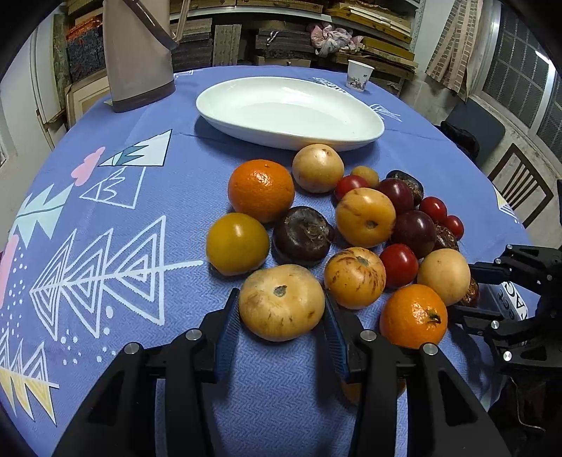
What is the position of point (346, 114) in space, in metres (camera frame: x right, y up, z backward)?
(0.105, 0.201, -0.296)

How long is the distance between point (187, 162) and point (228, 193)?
0.10m

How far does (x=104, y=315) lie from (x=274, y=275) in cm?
12.2

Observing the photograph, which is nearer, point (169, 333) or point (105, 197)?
point (169, 333)

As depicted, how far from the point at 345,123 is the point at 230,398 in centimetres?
34.6

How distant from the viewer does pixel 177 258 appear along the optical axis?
138 mm

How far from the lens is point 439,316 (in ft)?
0.30

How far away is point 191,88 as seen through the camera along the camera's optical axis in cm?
36.2

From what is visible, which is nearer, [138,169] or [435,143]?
[138,169]

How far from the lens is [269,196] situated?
13.7 cm

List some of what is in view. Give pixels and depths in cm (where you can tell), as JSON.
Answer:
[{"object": "blue tablecloth", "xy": [123, 334], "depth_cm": 10.0}, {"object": "paper cup", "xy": [359, 76], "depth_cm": 42.1}, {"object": "tall beige jug", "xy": [137, 60]}, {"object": "empty white oval plate", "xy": [214, 105], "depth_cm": 25.1}]

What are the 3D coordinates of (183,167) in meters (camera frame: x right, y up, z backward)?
(-0.100, 0.073, -0.195)

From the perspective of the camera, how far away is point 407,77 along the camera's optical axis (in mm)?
1110

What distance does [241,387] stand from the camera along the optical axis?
0.317ft

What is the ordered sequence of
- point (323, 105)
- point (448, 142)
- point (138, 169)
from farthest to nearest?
point (448, 142) → point (323, 105) → point (138, 169)

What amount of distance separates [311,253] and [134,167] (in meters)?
0.21

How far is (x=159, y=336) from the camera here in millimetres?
106

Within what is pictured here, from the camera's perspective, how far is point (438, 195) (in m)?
0.22
